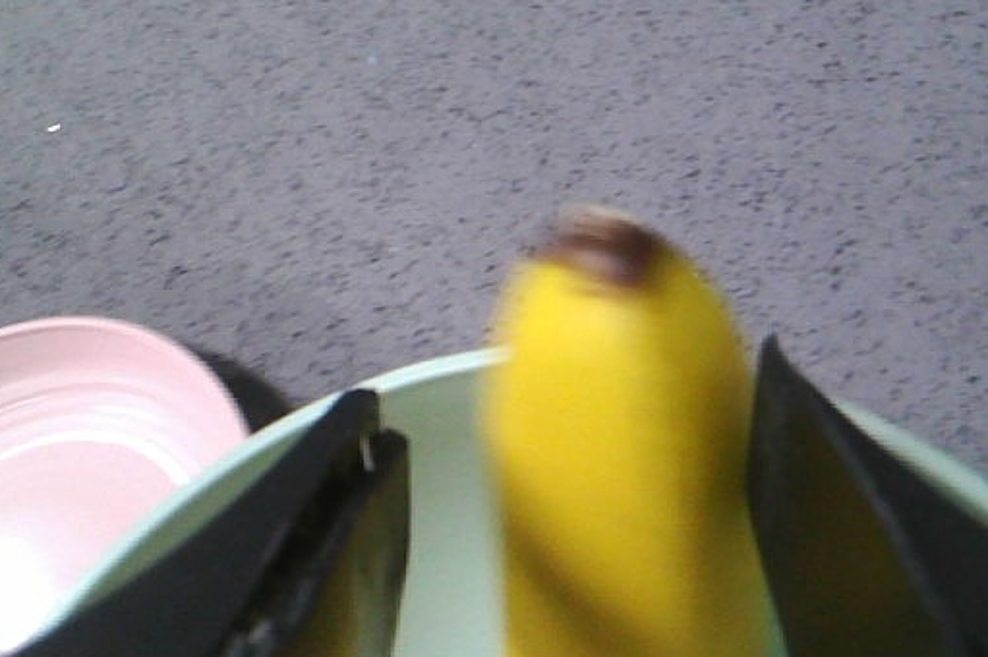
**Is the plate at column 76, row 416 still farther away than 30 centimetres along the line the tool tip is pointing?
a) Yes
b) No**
b

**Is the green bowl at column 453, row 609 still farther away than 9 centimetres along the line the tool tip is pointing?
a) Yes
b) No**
b

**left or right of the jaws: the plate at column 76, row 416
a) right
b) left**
b

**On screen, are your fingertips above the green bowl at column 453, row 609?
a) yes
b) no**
a

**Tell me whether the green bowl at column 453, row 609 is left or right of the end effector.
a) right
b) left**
b

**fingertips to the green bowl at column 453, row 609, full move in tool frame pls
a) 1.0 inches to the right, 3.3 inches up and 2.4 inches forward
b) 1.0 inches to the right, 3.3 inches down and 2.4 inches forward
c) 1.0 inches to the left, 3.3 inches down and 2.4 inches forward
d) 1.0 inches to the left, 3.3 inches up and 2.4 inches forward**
c

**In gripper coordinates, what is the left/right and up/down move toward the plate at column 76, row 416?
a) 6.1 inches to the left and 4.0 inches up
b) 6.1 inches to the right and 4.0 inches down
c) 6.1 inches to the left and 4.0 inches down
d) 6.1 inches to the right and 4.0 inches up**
c

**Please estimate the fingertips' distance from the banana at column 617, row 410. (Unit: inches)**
0.4 inches

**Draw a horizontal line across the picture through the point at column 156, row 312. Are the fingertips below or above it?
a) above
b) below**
b

